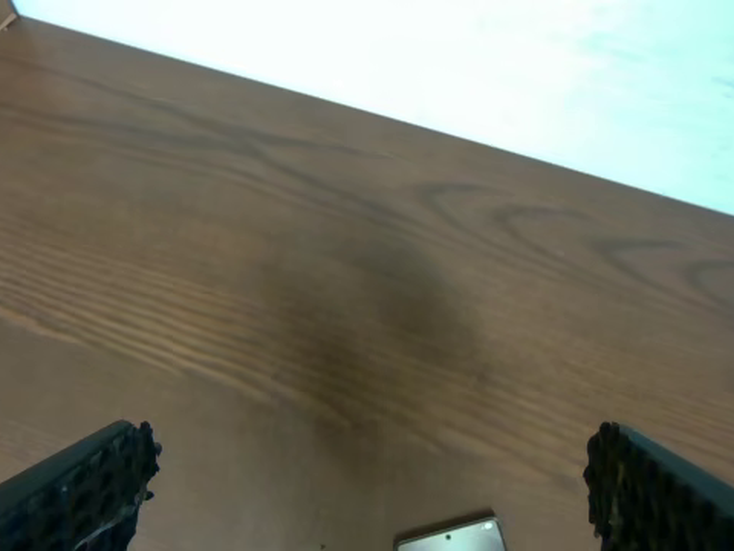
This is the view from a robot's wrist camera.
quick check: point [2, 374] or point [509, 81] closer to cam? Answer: Point [2, 374]
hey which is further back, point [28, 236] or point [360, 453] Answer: Point [28, 236]
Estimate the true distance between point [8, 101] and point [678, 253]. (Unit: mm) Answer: About 736 millimetres
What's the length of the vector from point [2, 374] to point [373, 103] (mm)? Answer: About 445 millimetres
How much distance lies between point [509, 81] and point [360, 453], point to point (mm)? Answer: About 393 millimetres
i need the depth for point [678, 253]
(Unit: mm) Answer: About 529 millimetres
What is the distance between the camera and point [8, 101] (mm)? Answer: About 528 millimetres
